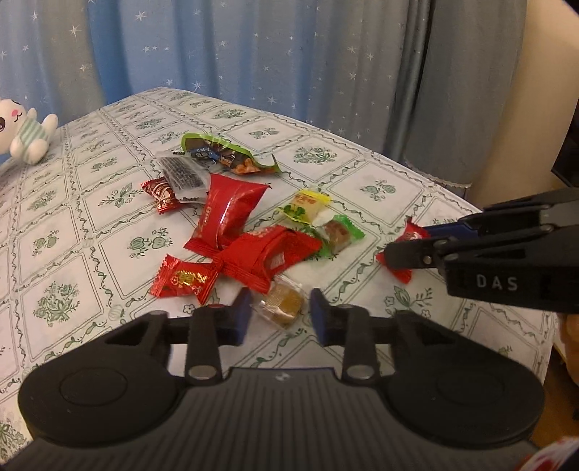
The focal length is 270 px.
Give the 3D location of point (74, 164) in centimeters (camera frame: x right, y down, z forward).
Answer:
(-30.3, -9.4, 29.9)

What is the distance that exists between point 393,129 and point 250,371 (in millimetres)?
1259

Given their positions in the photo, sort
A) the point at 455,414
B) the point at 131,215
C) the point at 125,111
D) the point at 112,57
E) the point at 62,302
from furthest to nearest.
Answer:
1. the point at 112,57
2. the point at 125,111
3. the point at 131,215
4. the point at 62,302
5. the point at 455,414

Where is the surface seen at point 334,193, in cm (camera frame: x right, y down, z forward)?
(5.1, -3.4, 25.6)

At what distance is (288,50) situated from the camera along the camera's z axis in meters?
0.70

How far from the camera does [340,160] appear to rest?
30.2cm

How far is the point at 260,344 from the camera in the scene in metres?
0.15

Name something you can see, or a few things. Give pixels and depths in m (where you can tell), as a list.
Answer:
- clear-wrapped amber candy (281, 303)
- torn green bag (232, 154): 0.263 m
- yellow-wrapped candy (306, 205): 0.224 m
- green-wrapped brown candy (335, 234): 0.197 m
- large red packet (270, 255): 0.175 m
- tabletop (362, 170): 0.287 m

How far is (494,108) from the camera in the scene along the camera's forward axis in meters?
0.74

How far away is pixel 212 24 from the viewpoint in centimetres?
59.6

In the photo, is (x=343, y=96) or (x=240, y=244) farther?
(x=343, y=96)

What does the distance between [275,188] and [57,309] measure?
22.6cm

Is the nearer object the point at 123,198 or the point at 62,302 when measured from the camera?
the point at 62,302

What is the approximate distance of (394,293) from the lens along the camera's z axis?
6.91 inches

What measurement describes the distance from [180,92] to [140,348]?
56.9 centimetres

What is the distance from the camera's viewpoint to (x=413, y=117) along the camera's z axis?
3.317 feet

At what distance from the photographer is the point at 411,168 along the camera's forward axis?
1076 mm

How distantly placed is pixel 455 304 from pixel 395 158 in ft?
3.76
